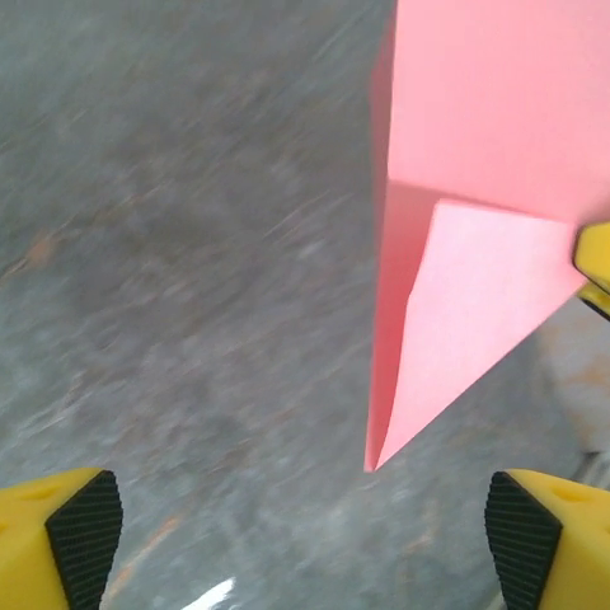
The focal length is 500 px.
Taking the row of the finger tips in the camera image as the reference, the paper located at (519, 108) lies above it.
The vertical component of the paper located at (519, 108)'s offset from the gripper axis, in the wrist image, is 5.8 cm up.
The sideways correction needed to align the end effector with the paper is 7.8 cm to the right.
